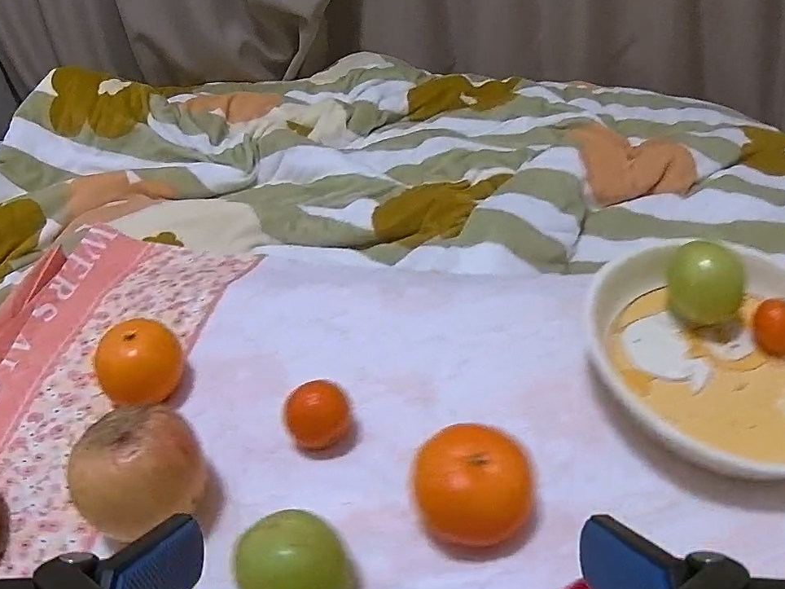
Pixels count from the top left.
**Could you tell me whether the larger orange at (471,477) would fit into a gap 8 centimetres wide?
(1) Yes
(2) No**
1

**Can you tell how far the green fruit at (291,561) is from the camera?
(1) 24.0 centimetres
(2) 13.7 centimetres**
1

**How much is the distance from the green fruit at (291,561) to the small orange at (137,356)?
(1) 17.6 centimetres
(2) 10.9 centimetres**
1

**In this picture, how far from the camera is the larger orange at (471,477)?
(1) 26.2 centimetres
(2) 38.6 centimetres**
1

